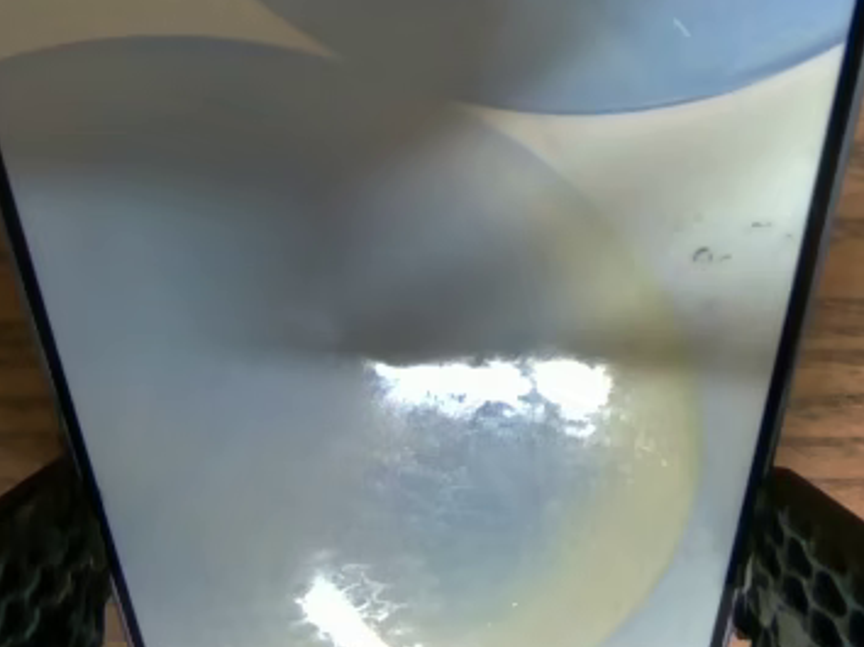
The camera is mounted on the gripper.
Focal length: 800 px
What distance is the phone @ (x=408, y=72) from the robot's fingertips in metres?
0.057
